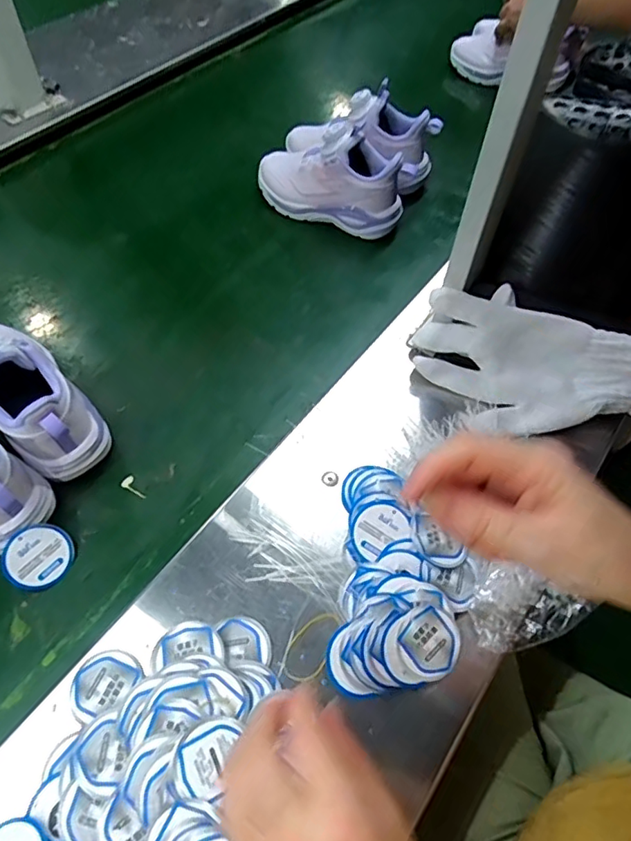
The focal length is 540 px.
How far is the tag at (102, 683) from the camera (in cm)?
37.1
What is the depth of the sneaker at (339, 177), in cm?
67.1
